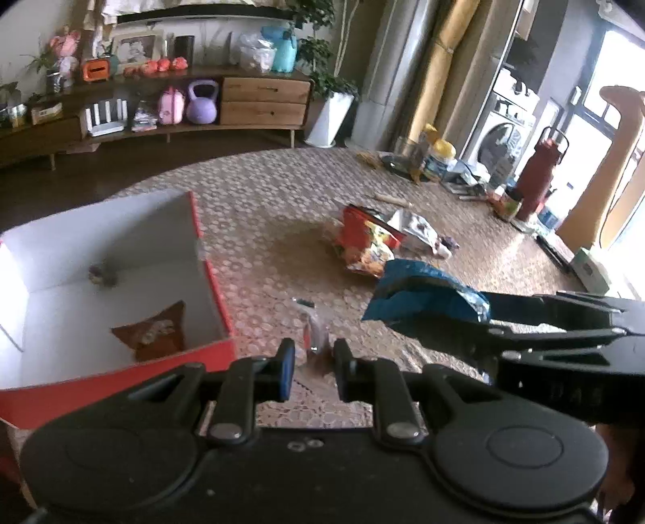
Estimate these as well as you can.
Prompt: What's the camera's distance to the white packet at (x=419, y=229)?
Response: The estimated depth of the white packet at (x=419, y=229) from the camera is 49.3 cm.

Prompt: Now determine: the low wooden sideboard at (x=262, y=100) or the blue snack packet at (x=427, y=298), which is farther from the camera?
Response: Of the low wooden sideboard at (x=262, y=100) and the blue snack packet at (x=427, y=298), the one farther from the camera is the low wooden sideboard.

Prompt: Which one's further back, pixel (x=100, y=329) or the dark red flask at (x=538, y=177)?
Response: Of the pair pixel (x=100, y=329) and the dark red flask at (x=538, y=177), the one farther out is the dark red flask at (x=538, y=177).

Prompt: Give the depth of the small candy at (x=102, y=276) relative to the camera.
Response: The range from the camera to the small candy at (x=102, y=276) is 30.6 cm.

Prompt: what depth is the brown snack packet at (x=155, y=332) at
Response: In camera coordinates, the brown snack packet at (x=155, y=332) has a depth of 24.9 cm.

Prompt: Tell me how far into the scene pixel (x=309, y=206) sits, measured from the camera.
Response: The distance between the lens and pixel (x=309, y=206) is 52.9 cm.

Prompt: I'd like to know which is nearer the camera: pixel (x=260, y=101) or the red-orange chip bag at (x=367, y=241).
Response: The nearer to the camera, of pixel (x=260, y=101) and the red-orange chip bag at (x=367, y=241), is the red-orange chip bag at (x=367, y=241).

